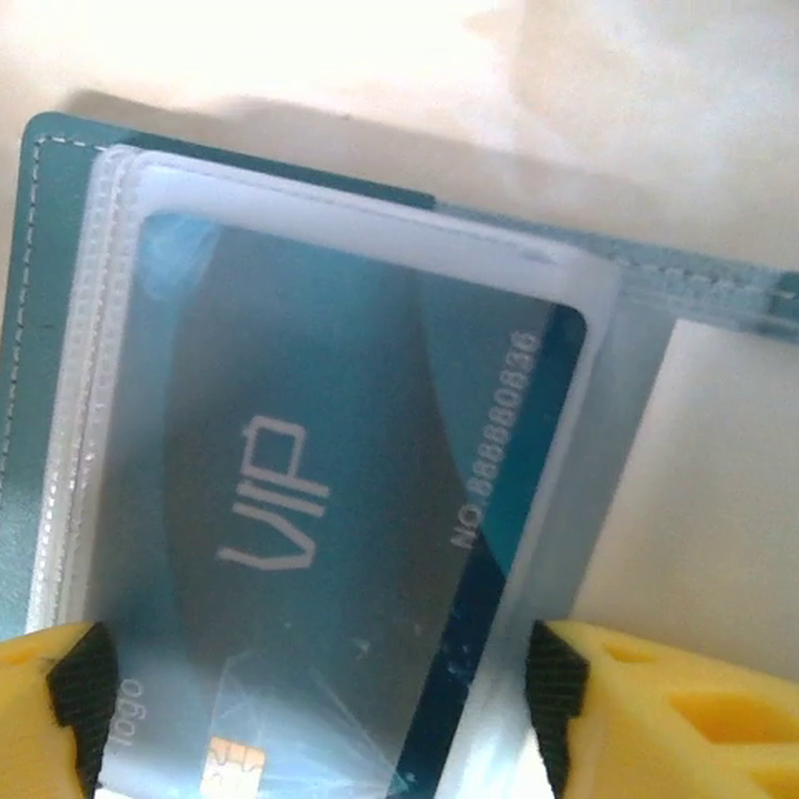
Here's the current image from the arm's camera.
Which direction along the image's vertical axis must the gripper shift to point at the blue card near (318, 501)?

Up.

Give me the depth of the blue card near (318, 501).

81 mm.

